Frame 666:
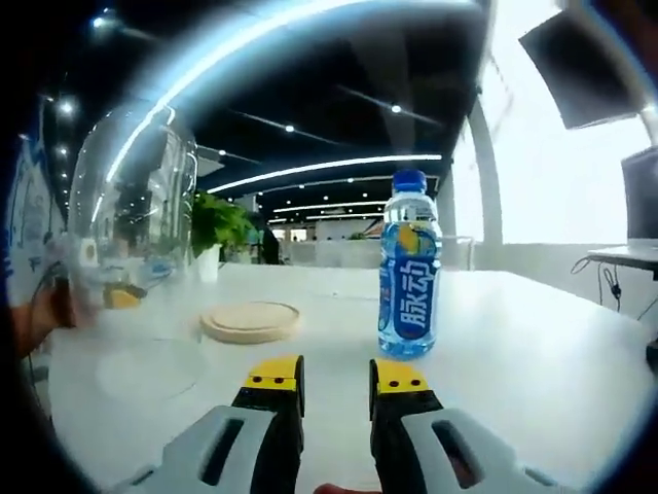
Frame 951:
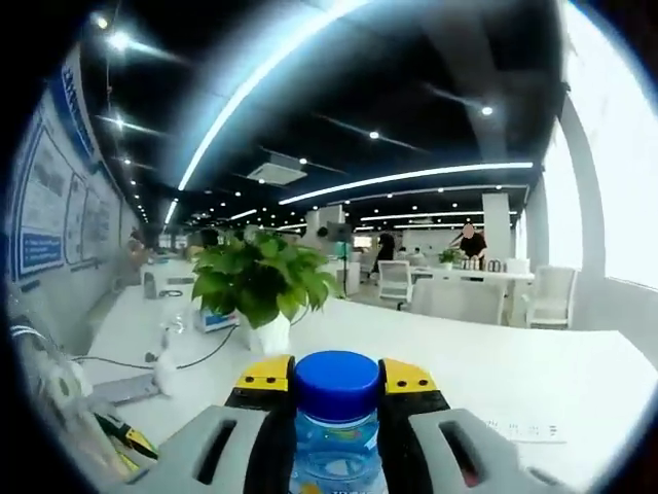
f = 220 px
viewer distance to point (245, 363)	44.3 cm
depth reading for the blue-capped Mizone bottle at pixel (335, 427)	7.4 cm
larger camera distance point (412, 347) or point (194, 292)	point (412, 347)
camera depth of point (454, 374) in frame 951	40.2 cm
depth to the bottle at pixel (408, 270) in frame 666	21.1 cm
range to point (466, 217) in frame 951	450.0 cm
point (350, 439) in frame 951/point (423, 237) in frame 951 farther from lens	point (423, 237) in frame 951
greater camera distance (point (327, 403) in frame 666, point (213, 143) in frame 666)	point (213, 143) in frame 666
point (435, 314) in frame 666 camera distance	22.0 cm
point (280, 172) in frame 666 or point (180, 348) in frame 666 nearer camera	point (180, 348) in frame 666
